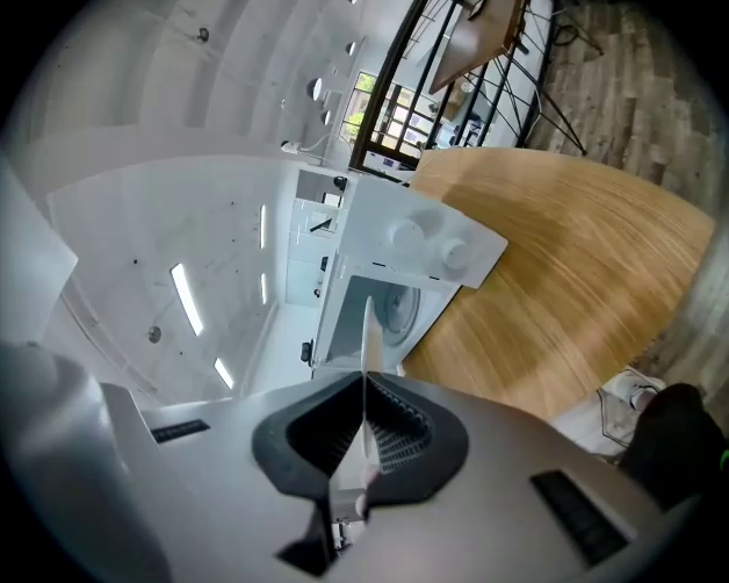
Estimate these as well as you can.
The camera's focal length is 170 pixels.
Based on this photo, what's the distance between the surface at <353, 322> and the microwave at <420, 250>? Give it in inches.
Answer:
About 15.7 in, straight-line.
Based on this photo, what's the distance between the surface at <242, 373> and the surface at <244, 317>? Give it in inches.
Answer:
About 69.5 in, straight-line.
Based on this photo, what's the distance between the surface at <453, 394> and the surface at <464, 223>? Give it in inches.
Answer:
About 8.2 in, straight-line.
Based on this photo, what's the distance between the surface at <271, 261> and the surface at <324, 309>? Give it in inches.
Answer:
About 248.2 in, straight-line.
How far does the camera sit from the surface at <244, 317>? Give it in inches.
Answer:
About 196.5 in from the camera.
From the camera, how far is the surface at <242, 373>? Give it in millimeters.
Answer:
Approximately 4084 mm.
